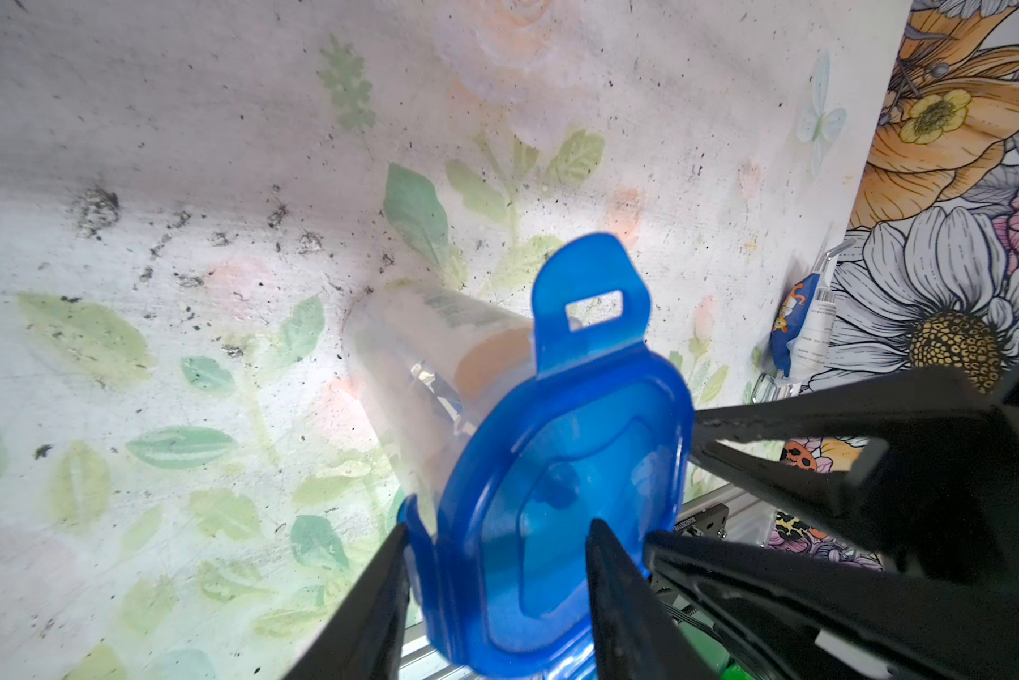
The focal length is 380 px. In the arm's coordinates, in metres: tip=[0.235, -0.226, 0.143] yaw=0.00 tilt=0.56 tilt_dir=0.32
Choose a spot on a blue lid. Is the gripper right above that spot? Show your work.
Blue lid: at (559, 464)
Going straight down, the gripper lands at: (503, 545)
Error right in the image ≈ 0.013 m
Error up in the image ≈ 0.019 m
Image right, in the arm's axes = (cos(yaw), sin(yaw)) = (cos(0.00), sin(0.00)) = (1.000, 0.000)
Image up, in the arm's axes = (-sin(yaw), cos(yaw)) = (0.000, 1.000)
Move = error right · image right + error up · image up = 0.013 · (1.000, 0.000) + 0.019 · (0.000, 1.000) = (0.013, 0.019) m
Target = tip + move = (0.235, -0.226) + (0.013, 0.019) = (0.248, -0.207) m
Distance to move = √(0.013² + 0.019²) = 0.023 m
Lined up (within 0.02 m)? 0.023 ≥ 0.02, so no
